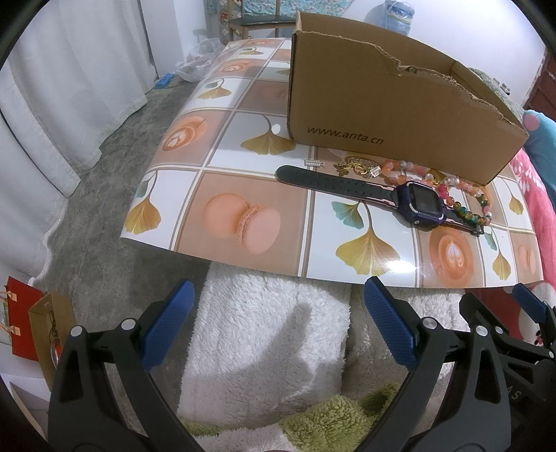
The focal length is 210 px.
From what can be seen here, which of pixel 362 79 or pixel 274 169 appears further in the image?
pixel 274 169

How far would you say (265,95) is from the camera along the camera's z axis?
10.10 inches

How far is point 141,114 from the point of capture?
0.993m

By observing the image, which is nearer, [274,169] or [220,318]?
[220,318]

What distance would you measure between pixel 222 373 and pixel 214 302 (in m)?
0.056

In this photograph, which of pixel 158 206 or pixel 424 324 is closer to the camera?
pixel 424 324

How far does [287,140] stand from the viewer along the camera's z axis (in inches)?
8.38

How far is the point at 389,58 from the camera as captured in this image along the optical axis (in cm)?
10.7

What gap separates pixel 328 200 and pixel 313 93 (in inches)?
3.67

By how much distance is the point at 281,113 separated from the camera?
235 millimetres

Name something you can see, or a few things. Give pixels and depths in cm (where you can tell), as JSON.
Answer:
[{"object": "tiny clear clip", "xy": [314, 162]}, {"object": "counter", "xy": [243, 194], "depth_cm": 18.0}, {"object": "white fleece blanket", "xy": [264, 333], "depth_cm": 13.5}]

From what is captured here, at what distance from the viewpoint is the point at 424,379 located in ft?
0.131

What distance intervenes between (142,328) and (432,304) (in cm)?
20.0

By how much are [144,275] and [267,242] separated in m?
0.657

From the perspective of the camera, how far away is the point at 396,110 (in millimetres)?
150

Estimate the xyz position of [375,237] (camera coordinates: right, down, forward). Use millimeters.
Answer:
(79, 13, 165)

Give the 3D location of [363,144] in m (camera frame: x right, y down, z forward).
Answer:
(0.086, -0.080, 0.197)

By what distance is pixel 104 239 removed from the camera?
651mm
